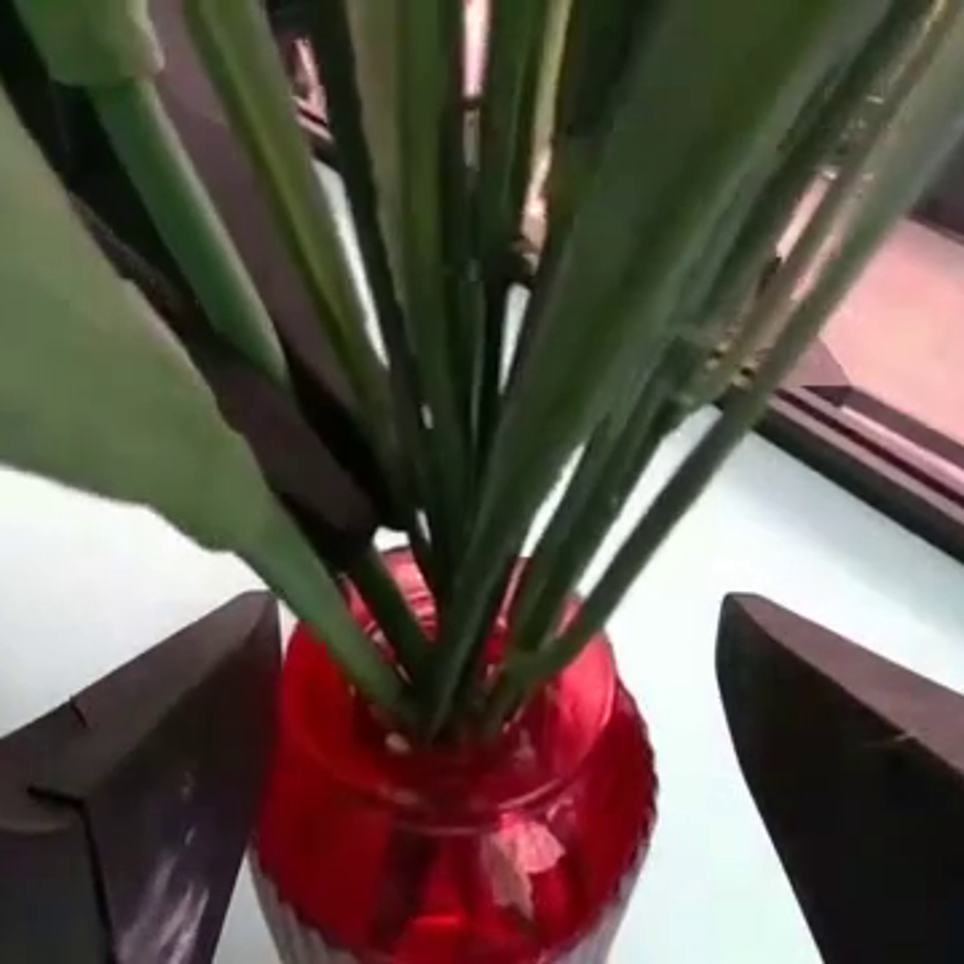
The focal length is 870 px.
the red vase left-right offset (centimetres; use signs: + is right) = -0.8
